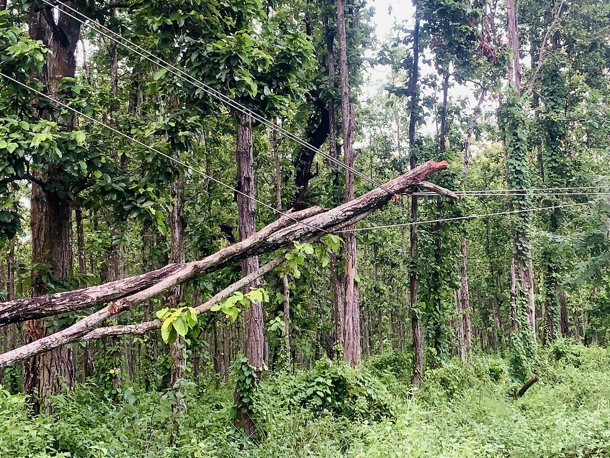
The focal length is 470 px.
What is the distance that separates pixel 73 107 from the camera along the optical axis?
5.48m

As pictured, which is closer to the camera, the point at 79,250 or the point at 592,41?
the point at 79,250

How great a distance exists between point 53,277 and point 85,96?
2431mm

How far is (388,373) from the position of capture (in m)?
10.5

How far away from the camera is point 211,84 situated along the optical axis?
5556 millimetres

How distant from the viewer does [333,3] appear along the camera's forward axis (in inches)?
383

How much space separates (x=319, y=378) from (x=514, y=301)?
8.59 m

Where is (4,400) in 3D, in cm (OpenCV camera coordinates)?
(-321, 183, 518)

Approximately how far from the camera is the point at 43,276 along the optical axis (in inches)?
244

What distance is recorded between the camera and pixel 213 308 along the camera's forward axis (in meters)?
3.44

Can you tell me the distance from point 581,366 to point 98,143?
11670 millimetres

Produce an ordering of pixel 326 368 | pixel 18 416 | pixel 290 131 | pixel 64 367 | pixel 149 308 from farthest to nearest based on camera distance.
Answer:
1. pixel 149 308
2. pixel 290 131
3. pixel 326 368
4. pixel 64 367
5. pixel 18 416

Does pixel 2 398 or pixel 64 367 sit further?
pixel 64 367

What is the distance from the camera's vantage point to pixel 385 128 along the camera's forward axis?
22.3 m

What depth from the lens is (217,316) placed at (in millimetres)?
10892

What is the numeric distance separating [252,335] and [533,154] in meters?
15.4

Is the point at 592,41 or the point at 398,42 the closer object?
the point at 398,42

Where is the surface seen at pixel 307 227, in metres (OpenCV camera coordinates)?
(0.03, -0.01, 4.16)

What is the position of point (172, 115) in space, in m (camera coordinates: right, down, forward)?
(-1.52, -1.31, 5.47)

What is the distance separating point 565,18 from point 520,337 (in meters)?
10.2

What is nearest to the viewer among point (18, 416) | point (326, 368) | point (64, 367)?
point (18, 416)

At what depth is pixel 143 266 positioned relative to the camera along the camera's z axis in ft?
50.5

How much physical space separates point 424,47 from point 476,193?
8139mm
